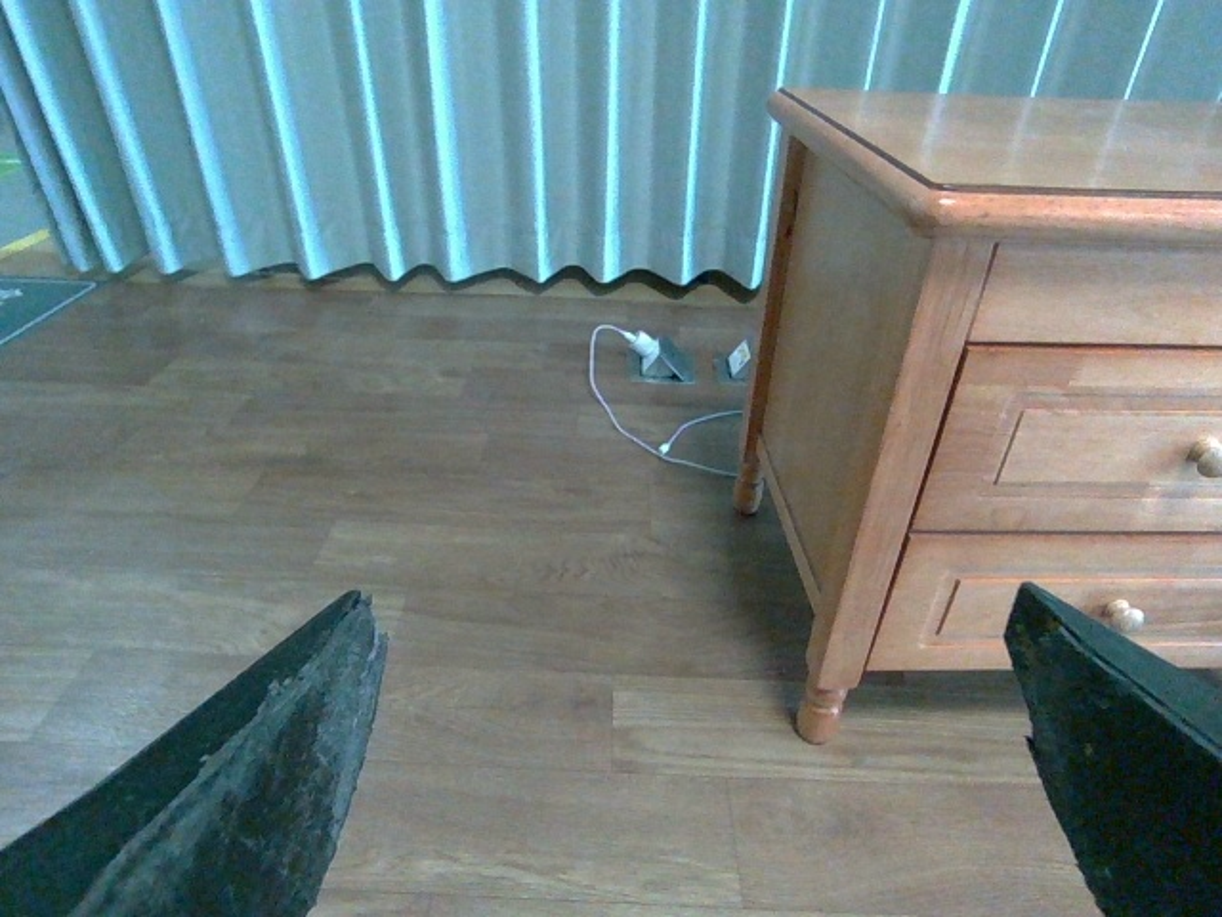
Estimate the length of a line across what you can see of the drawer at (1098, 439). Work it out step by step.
True span: about 18.2 cm
Edge pixels: (939, 438), (1195, 441)
Span in pixels = sqrt((1195 - 939)^2 + (441 - 438)^2) = 256 px
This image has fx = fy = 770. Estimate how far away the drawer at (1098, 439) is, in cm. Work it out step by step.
Depth = focal length * true span / span in pixels = 770 * 18.2 / 256 = 54.7 cm
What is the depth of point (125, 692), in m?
0.752
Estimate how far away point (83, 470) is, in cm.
106.8
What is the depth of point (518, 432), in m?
1.185
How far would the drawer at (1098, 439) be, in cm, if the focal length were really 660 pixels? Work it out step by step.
Depth = focal length * true span / span in pixels = 660 * 18.2 / 256 = 46.9 cm
